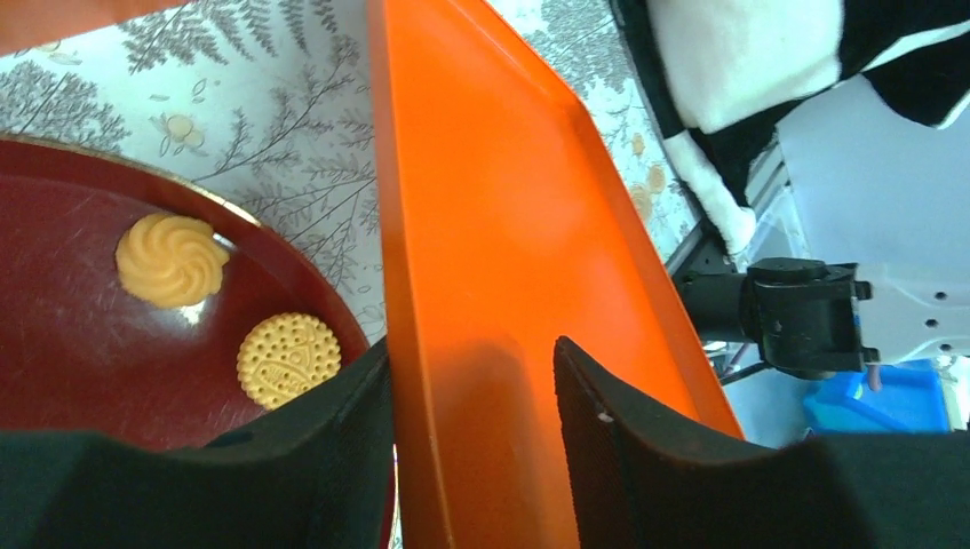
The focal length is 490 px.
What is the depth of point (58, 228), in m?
0.194
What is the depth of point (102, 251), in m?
0.202
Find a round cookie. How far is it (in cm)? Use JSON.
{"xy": [287, 359], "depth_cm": 23.6}
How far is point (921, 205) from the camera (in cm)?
57.3
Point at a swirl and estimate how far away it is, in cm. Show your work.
Position in the image: (169, 256)
Edge pixels: (157, 305), (183, 216)
Size in pixels = √((183 − 157)² + (305 − 216)²) = 93 px
Real size ≈ 4.0 cm
Distance from the camera = focal length × real size ÷ size in pixels = 490 × 4.0 ÷ 93 = 21.1 cm
